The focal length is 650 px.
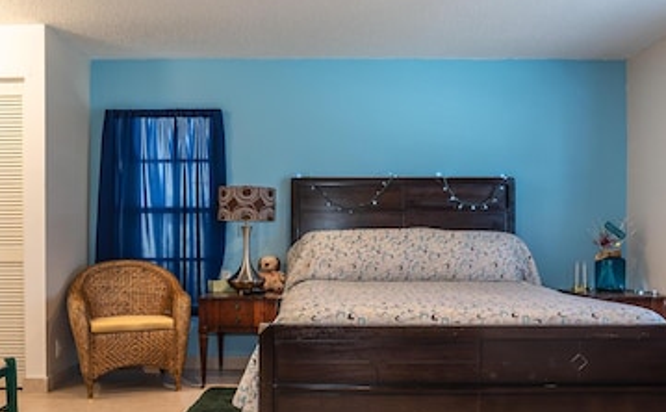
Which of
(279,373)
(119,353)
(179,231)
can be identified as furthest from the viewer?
(179,231)

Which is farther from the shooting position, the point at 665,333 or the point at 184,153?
the point at 184,153

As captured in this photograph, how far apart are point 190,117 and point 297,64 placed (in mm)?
927

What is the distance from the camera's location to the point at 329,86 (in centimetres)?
506

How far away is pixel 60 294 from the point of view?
4.37m

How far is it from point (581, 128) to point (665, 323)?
108 inches

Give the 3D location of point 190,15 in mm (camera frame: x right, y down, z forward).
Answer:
(-891, -1170, 4058)

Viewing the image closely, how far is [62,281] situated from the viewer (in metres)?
4.42

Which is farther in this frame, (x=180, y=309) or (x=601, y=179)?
(x=601, y=179)

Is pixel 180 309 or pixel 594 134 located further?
pixel 594 134

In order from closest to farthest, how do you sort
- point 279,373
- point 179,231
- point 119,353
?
point 279,373 → point 119,353 → point 179,231

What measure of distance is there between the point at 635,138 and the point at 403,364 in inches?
132

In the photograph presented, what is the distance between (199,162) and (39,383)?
194cm

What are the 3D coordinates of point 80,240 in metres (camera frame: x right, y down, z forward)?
(-1.92, 0.26, 4.81)

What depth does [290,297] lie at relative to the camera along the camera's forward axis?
3.46 metres

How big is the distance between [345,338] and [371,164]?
2.59 meters

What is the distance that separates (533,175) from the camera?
16.8 feet

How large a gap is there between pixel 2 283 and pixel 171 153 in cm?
153

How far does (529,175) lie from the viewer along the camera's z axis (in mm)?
5119

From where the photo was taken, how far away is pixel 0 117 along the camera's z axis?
4.25m

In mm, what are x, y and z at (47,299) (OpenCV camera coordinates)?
(-1897, 622, 4152)

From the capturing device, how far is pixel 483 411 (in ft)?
8.51

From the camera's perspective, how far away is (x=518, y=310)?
2772 millimetres
